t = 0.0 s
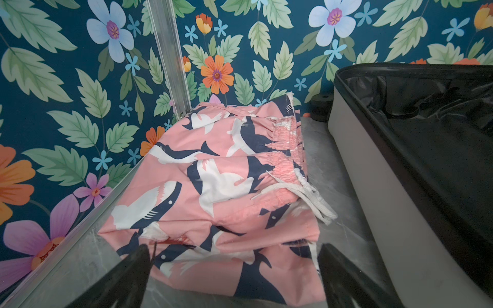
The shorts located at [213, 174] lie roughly 0.134 metres from the fingertips.
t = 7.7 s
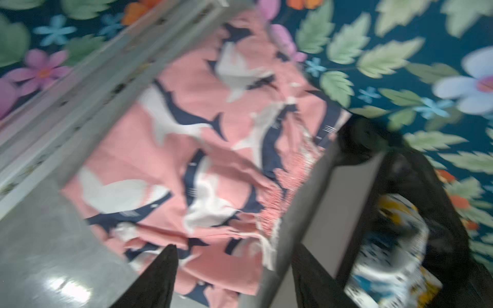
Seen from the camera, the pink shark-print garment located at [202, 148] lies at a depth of 0.212 metres.
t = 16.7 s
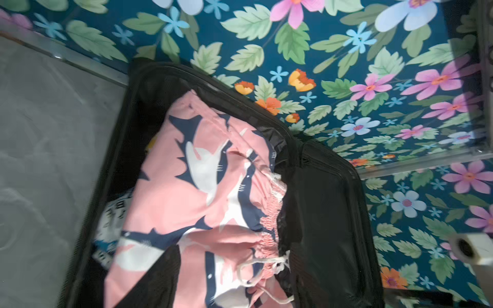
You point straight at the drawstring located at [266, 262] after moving 0.043 metres to the right and 0.159 metres down.
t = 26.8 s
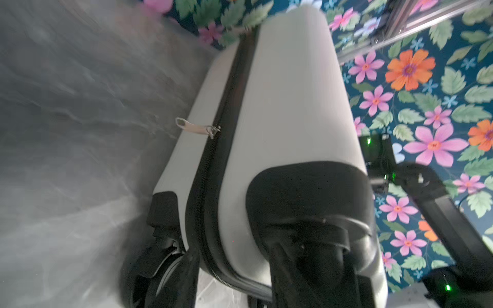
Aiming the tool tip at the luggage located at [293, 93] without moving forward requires 0.047 metres to the right and 0.067 metres up.
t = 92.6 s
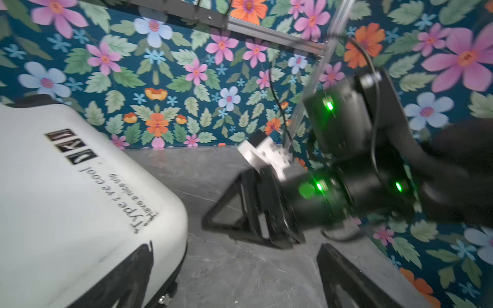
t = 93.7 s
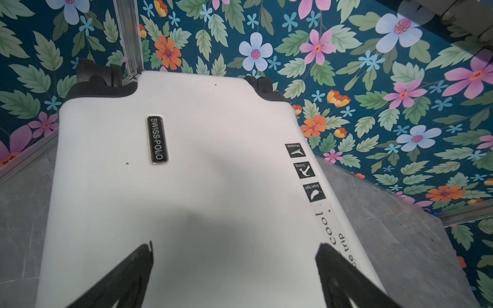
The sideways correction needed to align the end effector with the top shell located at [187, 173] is 0.051 metres to the left.
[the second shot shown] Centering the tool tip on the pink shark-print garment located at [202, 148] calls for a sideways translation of 0.042 metres to the left.
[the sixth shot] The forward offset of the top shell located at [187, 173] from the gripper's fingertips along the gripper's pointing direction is 0.093 metres.
